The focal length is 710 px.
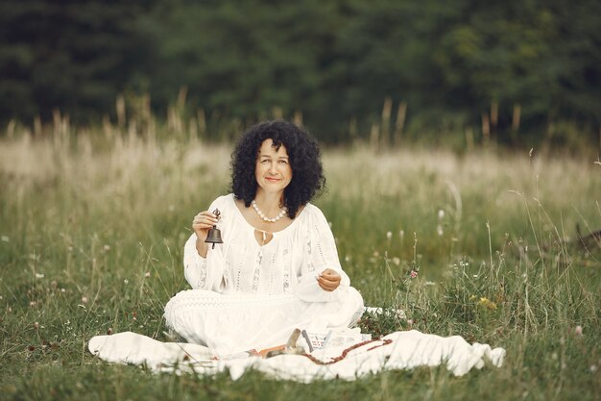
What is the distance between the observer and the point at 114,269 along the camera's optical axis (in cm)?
559

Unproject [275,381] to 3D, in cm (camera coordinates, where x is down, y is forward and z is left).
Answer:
(81, 317, 11)

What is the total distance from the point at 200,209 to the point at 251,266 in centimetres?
287

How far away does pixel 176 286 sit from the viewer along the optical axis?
4.96 m

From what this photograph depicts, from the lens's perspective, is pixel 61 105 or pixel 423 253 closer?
pixel 423 253

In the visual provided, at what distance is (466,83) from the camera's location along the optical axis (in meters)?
22.1

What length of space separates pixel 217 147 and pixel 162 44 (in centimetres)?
1953

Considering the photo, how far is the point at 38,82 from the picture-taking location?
2353 cm

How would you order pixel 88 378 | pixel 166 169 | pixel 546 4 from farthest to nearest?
1. pixel 546 4
2. pixel 166 169
3. pixel 88 378

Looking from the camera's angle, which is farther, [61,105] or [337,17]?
[337,17]

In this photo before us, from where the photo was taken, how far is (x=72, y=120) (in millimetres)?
23906

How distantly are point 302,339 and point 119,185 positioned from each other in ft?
14.7

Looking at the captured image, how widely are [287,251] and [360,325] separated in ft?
2.13

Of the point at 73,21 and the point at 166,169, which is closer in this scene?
the point at 166,169

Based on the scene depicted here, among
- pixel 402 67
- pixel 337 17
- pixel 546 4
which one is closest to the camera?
pixel 546 4

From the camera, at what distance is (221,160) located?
30.1ft

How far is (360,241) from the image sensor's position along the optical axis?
255 inches

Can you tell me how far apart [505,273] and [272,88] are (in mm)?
24452

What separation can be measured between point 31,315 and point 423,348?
8.49ft

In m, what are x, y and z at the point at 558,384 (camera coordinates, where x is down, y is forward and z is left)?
(0.87, 3.33, -1.22)

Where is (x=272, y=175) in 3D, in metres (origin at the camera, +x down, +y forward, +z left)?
(-0.15, 4.35, 0.17)

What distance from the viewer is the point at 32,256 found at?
5215mm

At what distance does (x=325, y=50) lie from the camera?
30.8 metres
